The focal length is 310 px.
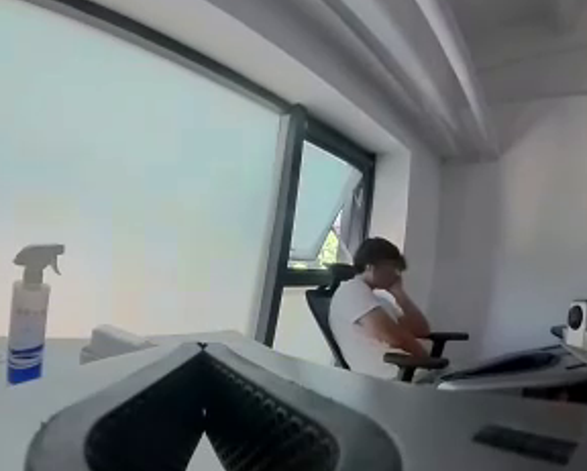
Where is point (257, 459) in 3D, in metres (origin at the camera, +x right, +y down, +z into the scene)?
(-0.007, 0.066, 0.082)

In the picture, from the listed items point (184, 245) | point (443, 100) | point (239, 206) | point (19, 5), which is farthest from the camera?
point (443, 100)

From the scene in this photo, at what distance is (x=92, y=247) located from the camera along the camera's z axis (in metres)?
0.885

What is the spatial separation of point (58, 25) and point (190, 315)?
122.5 centimetres

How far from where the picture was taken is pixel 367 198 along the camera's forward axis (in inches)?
84.39

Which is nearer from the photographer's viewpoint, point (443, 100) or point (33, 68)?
point (33, 68)

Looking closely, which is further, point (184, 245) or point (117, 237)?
point (184, 245)

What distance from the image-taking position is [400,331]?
140.2 cm

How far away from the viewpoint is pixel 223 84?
46.68 inches

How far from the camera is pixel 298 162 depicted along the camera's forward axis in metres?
1.509

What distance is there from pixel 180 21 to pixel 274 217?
95.7 cm

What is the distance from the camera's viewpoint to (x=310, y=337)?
1.798 m

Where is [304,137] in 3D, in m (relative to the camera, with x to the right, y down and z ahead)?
(0.069, -0.494, 1.537)

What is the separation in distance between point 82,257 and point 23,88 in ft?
1.949

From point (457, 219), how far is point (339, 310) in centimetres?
173.1

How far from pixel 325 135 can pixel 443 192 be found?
1508 mm

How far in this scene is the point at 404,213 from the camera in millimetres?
2028

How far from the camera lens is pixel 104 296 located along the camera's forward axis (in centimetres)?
94.2

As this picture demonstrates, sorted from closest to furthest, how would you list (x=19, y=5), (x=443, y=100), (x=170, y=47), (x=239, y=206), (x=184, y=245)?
(x=19, y=5), (x=170, y=47), (x=184, y=245), (x=239, y=206), (x=443, y=100)

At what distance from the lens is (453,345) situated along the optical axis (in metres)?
2.558

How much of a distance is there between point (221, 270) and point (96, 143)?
0.747 m

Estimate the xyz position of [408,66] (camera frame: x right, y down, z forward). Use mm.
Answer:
(578, -770, 1344)
